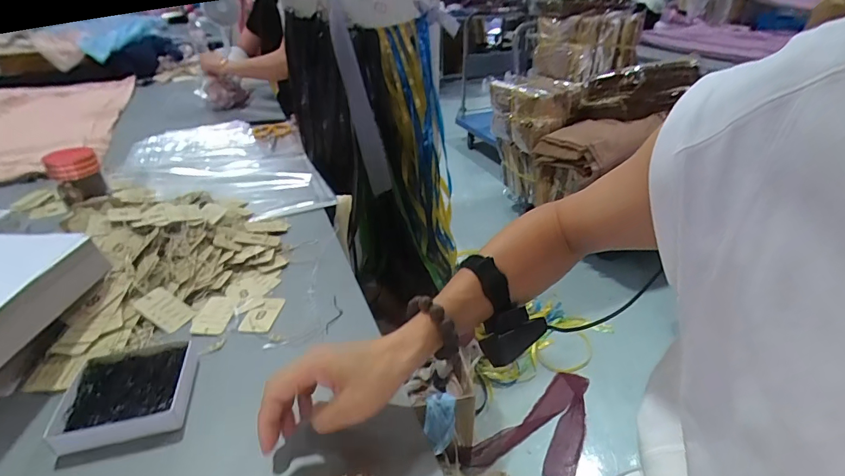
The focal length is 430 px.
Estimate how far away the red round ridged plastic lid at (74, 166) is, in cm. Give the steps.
Edge pixels: (45, 170), (97, 157)
Physical size ≈ 9.0 cm
Size in pixels = √((97 − 45)² + (170 − 157)²) = 54 px
Depth = focal length × physical size ÷ size in pixels = 430 × 9.0 ÷ 54 = 71.7 cm
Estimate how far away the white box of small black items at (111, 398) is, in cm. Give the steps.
Edge pixels: (49, 422), (192, 390)
Physical size ≈ 14.6 cm
Size in pixels = √((192 − 49)² + (422 − 390)²) = 147 px
Depth = focal length × physical size ÷ size in pixels = 430 × 14.6 ÷ 147 = 42.7 cm
